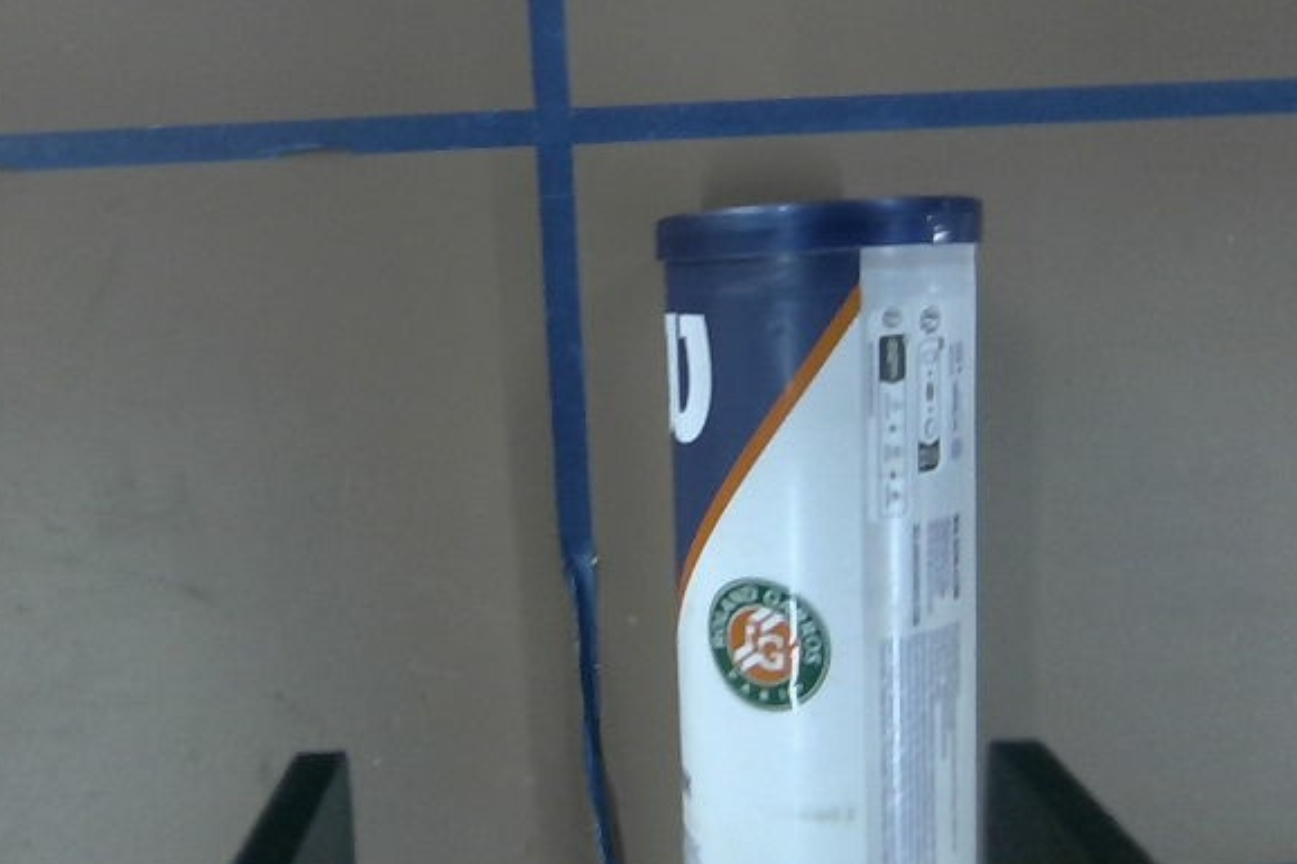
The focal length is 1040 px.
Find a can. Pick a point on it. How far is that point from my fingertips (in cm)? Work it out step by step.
Where the fingertips would meet: pixel (660, 771), depth ≈ 16.0 cm
Can: pixel (820, 324), depth ≈ 22.3 cm
Ahead = object depth − fingertip depth = 22.3 − 16.0 = 6.3 cm
Right of the fingertips ≈ 3.9 cm
Down from the fingertips ≈ -7.3 cm
Straight-line distance = √(ahead² + right² + down²) = √(6.3² + 3.9² + (-7.3)²) = 10.4 cm
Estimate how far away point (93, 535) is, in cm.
29.1
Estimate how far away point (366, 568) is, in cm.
29.6
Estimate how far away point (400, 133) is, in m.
0.284
